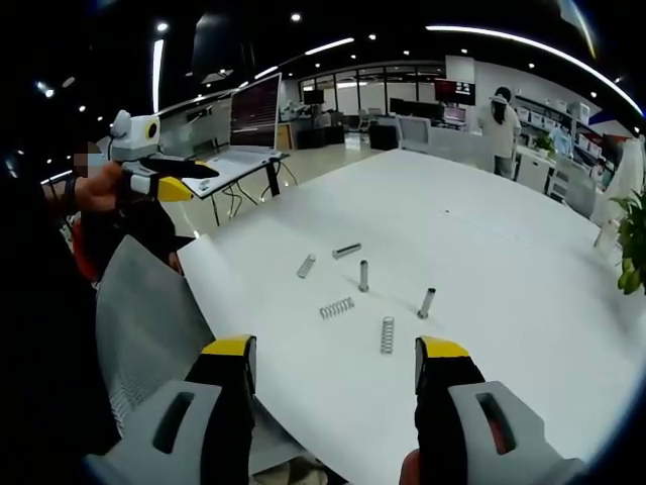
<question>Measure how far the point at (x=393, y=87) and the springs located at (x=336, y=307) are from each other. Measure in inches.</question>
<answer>252.1 inches</answer>
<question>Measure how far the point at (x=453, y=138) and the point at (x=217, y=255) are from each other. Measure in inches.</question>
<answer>53.8 inches</answer>
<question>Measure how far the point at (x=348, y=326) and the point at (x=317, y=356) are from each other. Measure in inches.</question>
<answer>2.4 inches</answer>
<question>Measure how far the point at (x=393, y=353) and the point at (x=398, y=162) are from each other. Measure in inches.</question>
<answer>34.5 inches</answer>
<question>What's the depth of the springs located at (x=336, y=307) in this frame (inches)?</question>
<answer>12.6 inches</answer>
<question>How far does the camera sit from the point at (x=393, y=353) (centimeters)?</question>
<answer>24.9 centimeters</answer>
